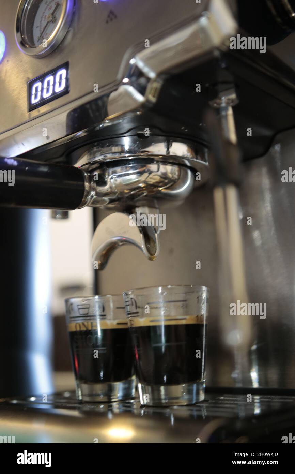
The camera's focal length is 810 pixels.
what is distance between the gauge needle at (48, 21) and the steam wand at (229, 233)
Answer in millimeters. No need to be exact. Digits only. 172
Is the double spout at (124, 235) more distant from the camera than 220mm? Yes
Guess how far the gauge needle at (48, 21) is from the lens. Answer in millimeters. No need to be exact. Digits only. 429
Guess how far the shot glass at (168, 342) is from the lens. Answer in millimeters. No need to be exact. Digits only. 424
Tell me if the steam wand at (229, 233) is beyond 270mm from the camera. Yes
distance the shot glass at (168, 342) and the double spout at (124, 235)
Answer in millimeters. No need to be exact. Digits only. 70
